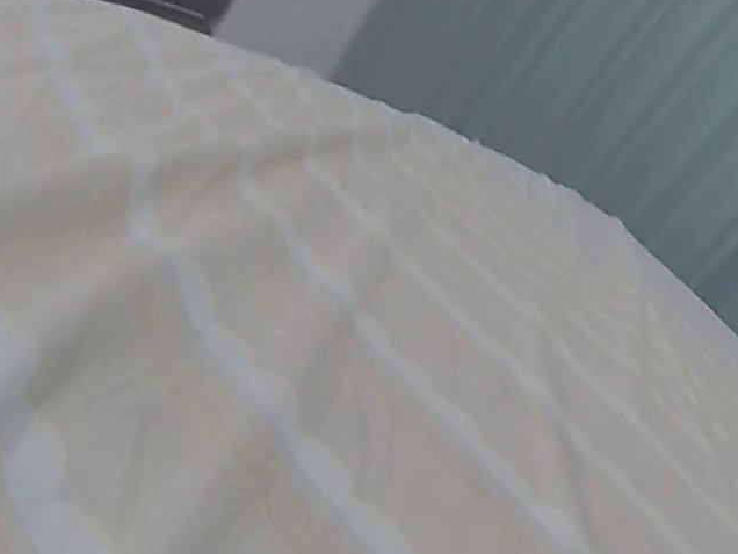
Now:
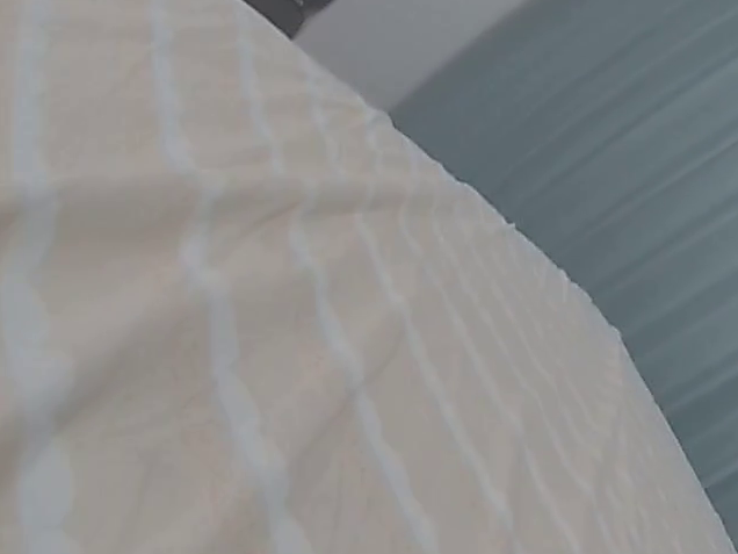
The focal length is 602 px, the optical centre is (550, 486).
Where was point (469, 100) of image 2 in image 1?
[403, 42]
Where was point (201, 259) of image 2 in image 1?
[152, 228]
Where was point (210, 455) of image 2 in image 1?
[206, 397]
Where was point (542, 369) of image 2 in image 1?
[549, 261]
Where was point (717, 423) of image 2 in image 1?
out of view
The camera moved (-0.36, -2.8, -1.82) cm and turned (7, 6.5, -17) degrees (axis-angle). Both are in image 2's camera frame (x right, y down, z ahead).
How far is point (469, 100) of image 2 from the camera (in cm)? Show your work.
Match in image 1: (403, 42)
Lens distortion: too large to triangulate
Depth ≈ 178.7 cm
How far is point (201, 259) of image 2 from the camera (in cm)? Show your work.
Match in image 1: (152, 228)
Lens distortion: too large to triangulate
Depth ≈ 20.2 cm
